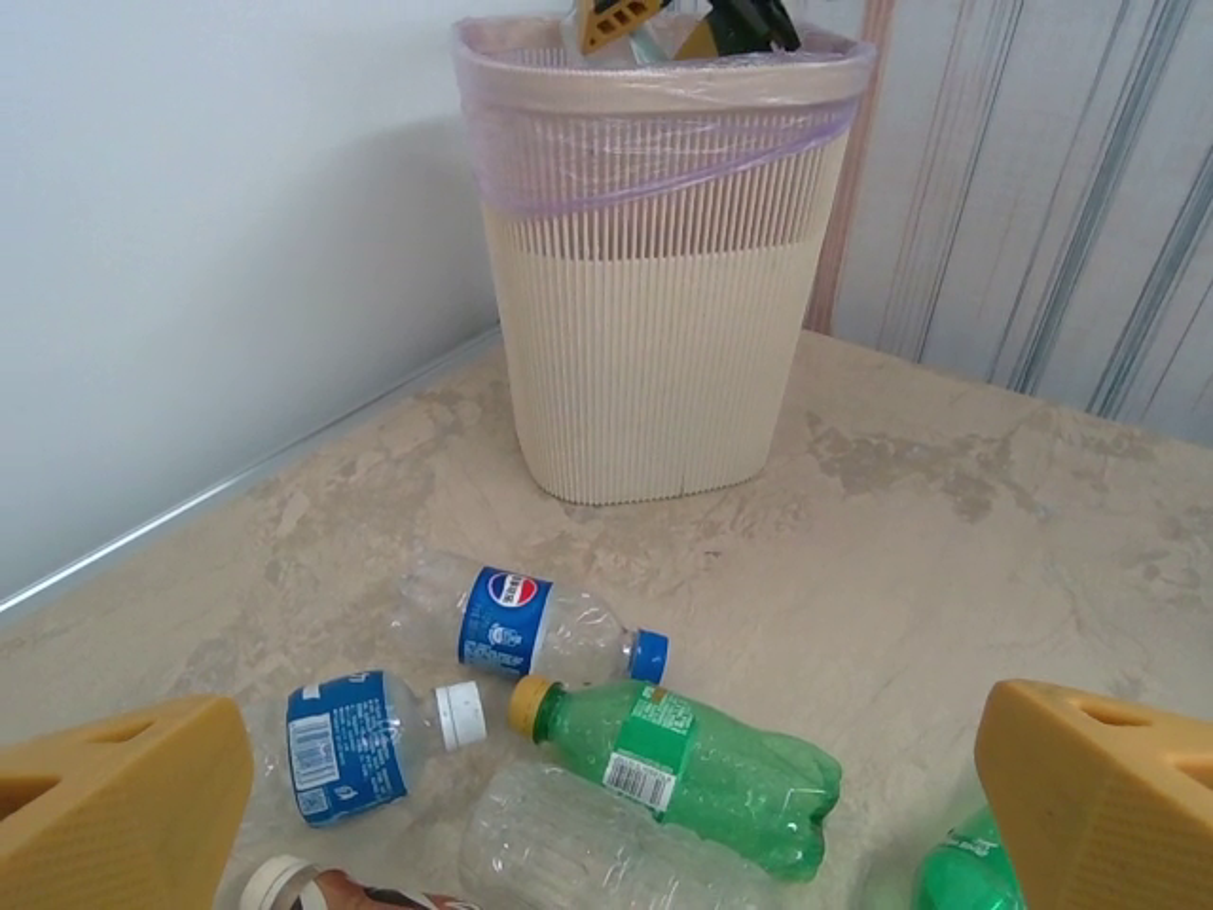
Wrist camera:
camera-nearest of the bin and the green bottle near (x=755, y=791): green bottle
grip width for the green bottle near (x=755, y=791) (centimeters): 5.0
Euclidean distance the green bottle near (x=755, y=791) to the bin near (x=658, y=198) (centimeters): 30.6
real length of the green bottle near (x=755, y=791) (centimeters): 15.6
